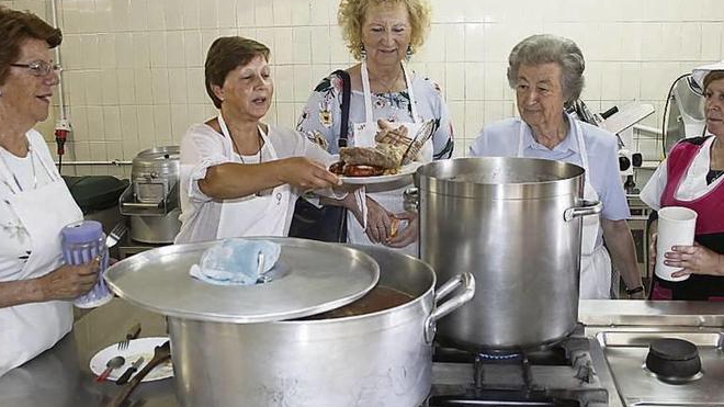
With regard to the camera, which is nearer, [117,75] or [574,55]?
[574,55]

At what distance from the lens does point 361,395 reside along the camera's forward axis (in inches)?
43.3

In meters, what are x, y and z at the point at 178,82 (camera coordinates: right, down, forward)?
(-1.02, -0.67, 4.30)

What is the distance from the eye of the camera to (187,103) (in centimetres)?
432

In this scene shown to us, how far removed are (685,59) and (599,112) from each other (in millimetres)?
500

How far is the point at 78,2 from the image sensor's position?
4.31m

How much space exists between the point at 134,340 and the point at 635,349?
1044mm

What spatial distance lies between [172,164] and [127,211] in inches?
12.5

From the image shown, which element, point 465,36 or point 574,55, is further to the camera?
point 465,36

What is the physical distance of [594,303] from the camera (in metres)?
1.78

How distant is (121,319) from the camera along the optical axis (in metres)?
1.84

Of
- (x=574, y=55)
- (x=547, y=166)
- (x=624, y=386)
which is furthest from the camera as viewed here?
(x=574, y=55)

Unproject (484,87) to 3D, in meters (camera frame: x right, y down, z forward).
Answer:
(0.64, -0.61, 4.05)

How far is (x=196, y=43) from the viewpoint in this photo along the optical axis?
424 cm

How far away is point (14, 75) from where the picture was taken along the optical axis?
1.80 metres

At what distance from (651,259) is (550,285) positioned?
1.32 m

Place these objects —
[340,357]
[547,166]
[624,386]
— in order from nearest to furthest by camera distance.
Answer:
[340,357]
[624,386]
[547,166]

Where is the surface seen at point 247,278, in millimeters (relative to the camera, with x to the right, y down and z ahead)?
(-173, 113, 1168)

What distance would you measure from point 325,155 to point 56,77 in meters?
0.85

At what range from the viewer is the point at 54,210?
1843mm

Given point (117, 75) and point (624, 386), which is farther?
point (117, 75)

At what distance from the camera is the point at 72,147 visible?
4.46 m

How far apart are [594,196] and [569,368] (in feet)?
3.15
